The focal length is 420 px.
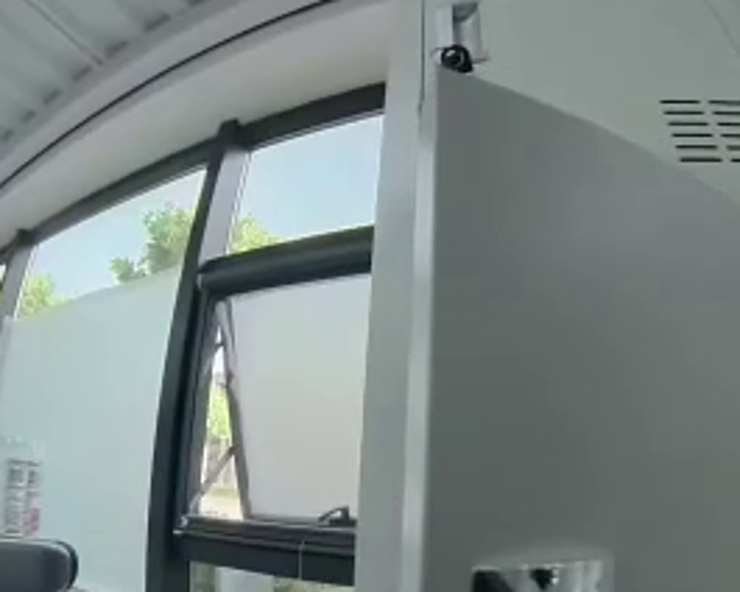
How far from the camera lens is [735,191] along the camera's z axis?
217mm

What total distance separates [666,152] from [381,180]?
19.4 cm

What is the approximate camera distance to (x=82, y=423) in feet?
4.794

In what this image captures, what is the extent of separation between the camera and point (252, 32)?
1.452m

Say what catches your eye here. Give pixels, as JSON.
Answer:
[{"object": "open locker door", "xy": [615, 397]}]

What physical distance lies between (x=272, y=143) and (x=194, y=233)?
1.651 ft

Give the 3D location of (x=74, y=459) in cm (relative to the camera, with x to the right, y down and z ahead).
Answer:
(-119.3, 57.9, 141.3)

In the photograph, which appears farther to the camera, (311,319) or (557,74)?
(311,319)

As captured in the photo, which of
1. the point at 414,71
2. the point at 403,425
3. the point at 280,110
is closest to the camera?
the point at 403,425

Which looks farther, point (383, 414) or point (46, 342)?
point (46, 342)

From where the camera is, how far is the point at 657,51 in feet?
0.936

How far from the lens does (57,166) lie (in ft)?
6.035

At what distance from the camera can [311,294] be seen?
1337 mm

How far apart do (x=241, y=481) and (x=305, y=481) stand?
0.766 feet

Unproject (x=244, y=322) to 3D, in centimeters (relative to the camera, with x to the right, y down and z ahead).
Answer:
(-42.1, 7.9, 140.8)

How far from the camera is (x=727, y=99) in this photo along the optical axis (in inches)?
9.73

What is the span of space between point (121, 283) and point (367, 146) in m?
1.128

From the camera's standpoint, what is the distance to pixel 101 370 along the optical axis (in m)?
1.521
